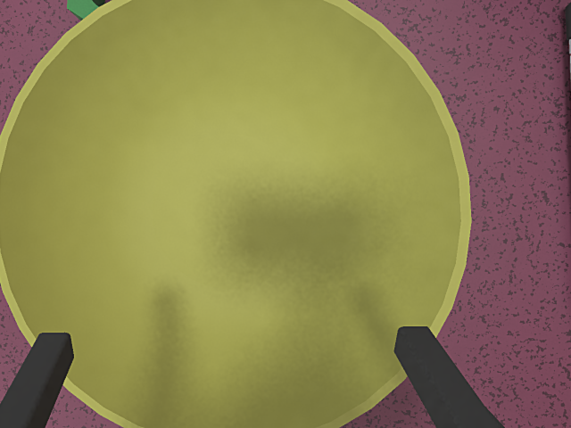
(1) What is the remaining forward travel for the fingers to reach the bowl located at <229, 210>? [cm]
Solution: 9 centimeters
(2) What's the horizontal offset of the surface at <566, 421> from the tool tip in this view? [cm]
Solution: 14 centimeters to the right
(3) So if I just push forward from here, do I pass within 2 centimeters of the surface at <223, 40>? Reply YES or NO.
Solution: NO
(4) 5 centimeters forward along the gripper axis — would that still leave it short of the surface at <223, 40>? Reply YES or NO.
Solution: YES
